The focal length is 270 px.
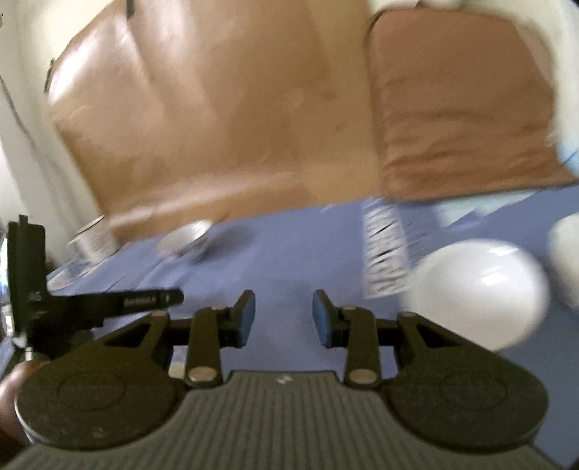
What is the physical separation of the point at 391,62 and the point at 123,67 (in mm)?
515

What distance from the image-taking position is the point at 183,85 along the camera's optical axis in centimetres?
41.6

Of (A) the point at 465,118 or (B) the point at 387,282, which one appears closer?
(B) the point at 387,282

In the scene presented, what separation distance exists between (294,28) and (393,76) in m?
0.17

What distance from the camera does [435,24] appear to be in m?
0.27

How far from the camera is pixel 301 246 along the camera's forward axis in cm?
32.7

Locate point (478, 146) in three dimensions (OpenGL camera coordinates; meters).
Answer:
(0.311, 0.143, -0.346)

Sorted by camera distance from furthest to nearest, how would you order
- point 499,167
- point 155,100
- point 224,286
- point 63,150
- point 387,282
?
point 63,150
point 155,100
point 499,167
point 224,286
point 387,282

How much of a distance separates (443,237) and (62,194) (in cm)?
95.0

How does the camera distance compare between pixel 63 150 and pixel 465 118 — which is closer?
pixel 465 118

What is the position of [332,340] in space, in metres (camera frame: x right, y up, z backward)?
(0.015, -0.036, -0.088)

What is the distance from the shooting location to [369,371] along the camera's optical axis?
5.8 centimetres

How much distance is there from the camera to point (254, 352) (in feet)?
0.64

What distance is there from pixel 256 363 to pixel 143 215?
528mm

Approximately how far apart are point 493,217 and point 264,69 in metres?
0.40

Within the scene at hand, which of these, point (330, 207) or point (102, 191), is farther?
point (102, 191)

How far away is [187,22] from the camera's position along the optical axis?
344 mm

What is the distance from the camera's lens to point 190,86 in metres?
0.41

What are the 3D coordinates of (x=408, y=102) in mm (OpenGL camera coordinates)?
(185, 203, -351)

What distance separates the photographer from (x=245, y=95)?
0.41 metres

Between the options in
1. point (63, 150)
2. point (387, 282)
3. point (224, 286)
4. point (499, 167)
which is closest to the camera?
point (387, 282)

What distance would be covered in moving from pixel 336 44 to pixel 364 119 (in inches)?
5.18

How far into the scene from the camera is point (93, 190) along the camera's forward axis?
1.933 ft
